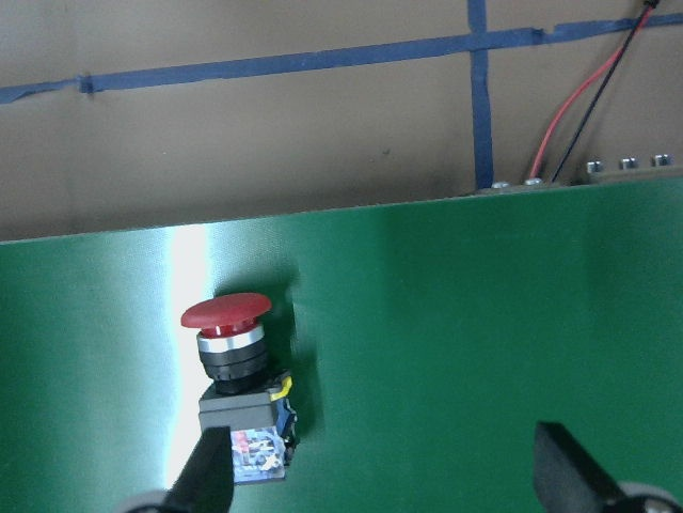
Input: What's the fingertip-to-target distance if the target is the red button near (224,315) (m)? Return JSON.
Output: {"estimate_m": 0.088}
